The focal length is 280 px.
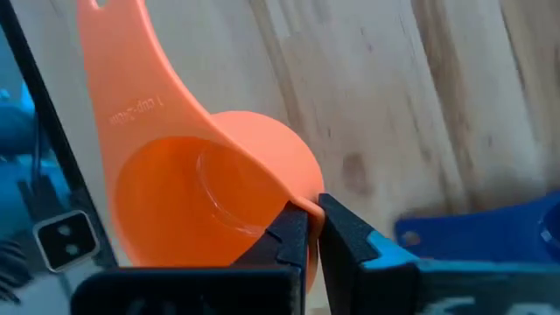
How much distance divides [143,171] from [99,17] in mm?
57

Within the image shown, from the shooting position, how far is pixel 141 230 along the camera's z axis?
0.12m

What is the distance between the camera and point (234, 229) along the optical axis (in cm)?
13.8

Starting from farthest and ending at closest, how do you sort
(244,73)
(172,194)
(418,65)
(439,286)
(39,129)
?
1. (39,129)
2. (244,73)
3. (418,65)
4. (172,194)
5. (439,286)

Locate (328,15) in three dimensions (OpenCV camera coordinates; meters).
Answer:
(0.029, -0.097, 0.191)

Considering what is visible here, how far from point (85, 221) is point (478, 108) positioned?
33.8 cm

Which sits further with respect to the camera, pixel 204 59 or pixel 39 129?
pixel 39 129

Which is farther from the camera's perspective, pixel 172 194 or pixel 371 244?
pixel 172 194

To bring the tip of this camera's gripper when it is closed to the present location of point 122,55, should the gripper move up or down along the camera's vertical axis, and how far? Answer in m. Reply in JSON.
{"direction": "up", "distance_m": 0.053}

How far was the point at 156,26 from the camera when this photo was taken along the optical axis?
0.23m

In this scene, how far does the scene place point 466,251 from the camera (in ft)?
0.58

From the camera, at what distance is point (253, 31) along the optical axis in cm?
20.6

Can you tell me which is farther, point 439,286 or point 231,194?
point 231,194

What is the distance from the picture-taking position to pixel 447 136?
0.18 m

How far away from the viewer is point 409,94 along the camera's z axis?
0.612ft

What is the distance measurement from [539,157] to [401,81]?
0.10 metres

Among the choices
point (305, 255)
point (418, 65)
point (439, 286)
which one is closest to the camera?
point (439, 286)

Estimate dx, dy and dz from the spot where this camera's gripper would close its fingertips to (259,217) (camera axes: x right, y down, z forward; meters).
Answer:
(-0.023, 0.010, 0.027)

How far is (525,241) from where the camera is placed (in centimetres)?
16.5

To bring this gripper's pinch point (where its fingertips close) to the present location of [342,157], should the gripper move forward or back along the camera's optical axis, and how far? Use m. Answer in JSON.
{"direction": "forward", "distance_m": 0.097}

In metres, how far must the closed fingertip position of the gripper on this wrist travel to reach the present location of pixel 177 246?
0.06

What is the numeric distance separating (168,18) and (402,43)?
0.18m

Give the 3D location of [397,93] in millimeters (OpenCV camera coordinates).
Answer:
(75, -44, 188)

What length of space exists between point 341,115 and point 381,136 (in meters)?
0.03

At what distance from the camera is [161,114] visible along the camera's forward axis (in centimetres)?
9.6

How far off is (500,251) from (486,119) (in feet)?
0.27

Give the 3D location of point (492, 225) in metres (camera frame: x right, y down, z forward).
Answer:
(0.125, 0.040, 0.170)
